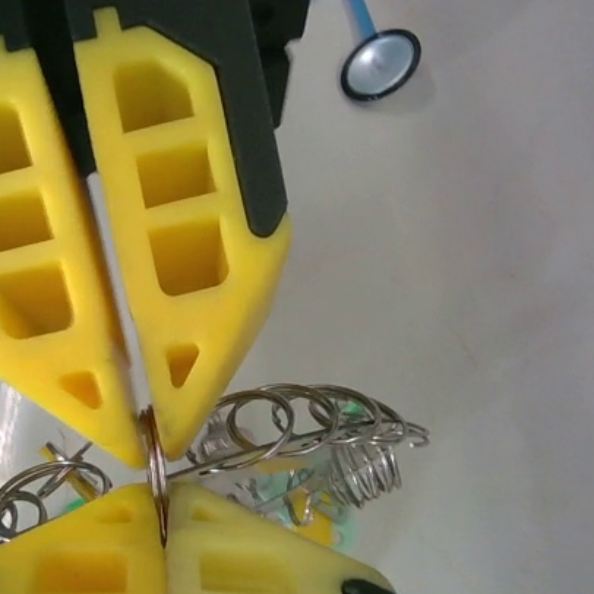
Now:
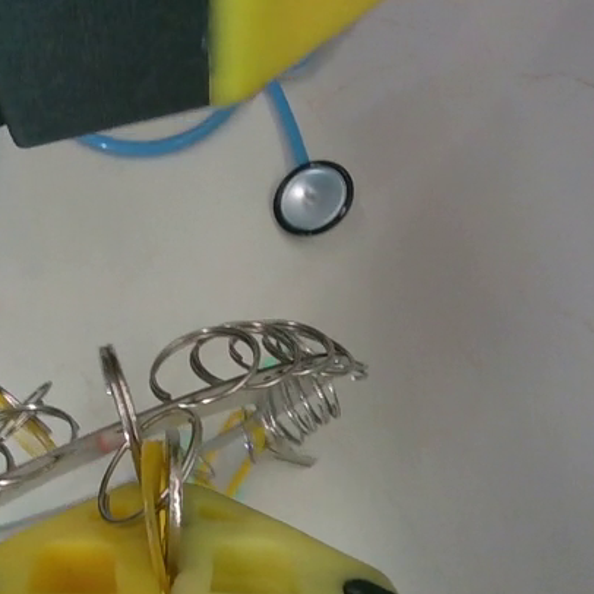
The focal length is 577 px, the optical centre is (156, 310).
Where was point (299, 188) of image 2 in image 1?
[366, 57]
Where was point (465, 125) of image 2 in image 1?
[545, 4]
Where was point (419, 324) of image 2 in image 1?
[485, 179]
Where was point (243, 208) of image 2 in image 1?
[311, 81]
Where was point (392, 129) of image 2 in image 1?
[466, 11]
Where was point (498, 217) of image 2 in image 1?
[576, 86]
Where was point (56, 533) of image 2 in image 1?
on the gripper
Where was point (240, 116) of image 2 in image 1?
[311, 4]
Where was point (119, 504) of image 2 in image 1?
on the gripper
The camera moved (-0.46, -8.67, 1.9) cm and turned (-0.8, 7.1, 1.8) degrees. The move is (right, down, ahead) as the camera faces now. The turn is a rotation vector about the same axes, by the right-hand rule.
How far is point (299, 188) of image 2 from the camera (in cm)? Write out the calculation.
In image 1: (366, 57)
Lens distortion: small
Without the rotation = (366, 57) rotated by (0.8, -7.1, -1.8) degrees = (281, 51)
Shift in y = 51 - 188 = -137 px
Pixels from centre = 51 - 310 = -259 px
Depth = (focal length * move down - pixels from centre * move ahead) / shift = (577 * (-8.67) - (-259) * 1.9) / (-137) = (-5002.59 - (-492.1)) / (-137) = -4510.49 / (-137) = 32.9 cm
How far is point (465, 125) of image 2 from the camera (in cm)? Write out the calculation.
In image 1: (545, 4)
Lens distortion: small
Without the rotation = (545, 4) rotated by (0.8, -7.1, -1.8) degrees = (442, 5)
Shift in y = 5 - 125 = -120 px
Pixels from centre = 5 - 310 = -305 px
Depth = (focal length * move down - pixels from centre * move ahead) / shift = (577 * (-8.67) - (-305) * 1.9) / (-120) = (-5002.59 - (-579.5)) / (-120) = -4423.09 / (-120) = 36.9 cm
